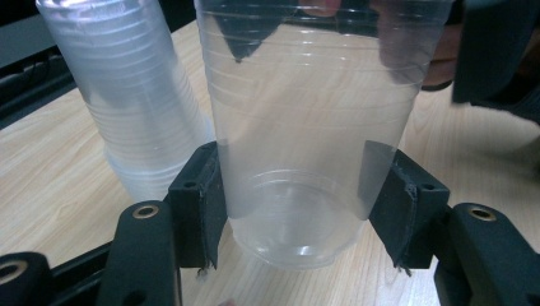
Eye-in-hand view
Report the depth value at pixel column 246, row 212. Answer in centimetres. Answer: 8.8
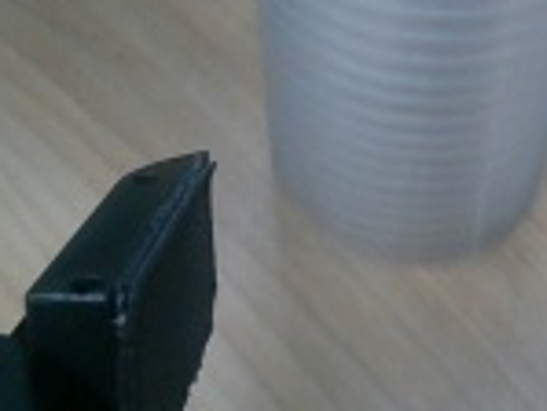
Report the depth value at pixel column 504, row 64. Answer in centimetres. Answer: 13.7
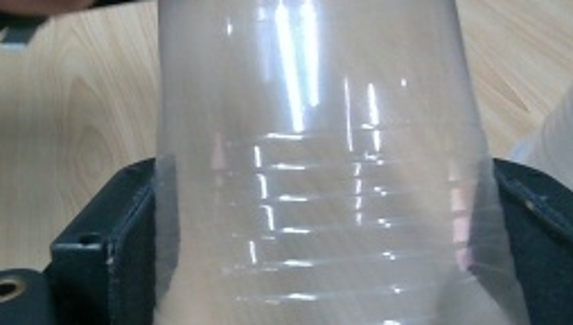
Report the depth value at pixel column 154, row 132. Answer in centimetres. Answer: 31.0
